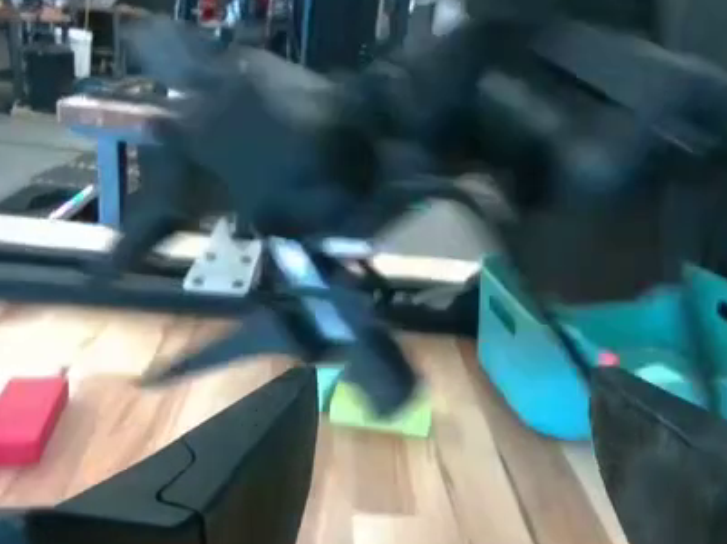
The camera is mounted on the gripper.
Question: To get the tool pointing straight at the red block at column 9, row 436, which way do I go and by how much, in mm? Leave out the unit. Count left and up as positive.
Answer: +206, -109

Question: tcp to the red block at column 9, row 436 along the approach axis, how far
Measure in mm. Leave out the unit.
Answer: 148

